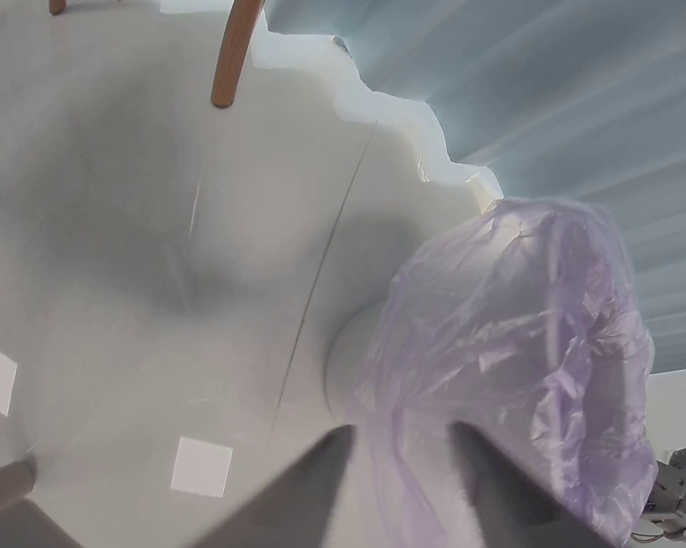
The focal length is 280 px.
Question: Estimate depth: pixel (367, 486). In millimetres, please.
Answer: 270 millimetres

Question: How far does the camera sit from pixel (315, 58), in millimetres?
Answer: 414 millimetres

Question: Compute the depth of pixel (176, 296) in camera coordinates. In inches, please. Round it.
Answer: 10 inches

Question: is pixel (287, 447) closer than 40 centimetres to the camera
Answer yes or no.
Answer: Yes

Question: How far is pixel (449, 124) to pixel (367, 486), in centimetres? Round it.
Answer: 60 centimetres

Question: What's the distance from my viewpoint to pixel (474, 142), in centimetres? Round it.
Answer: 45 centimetres

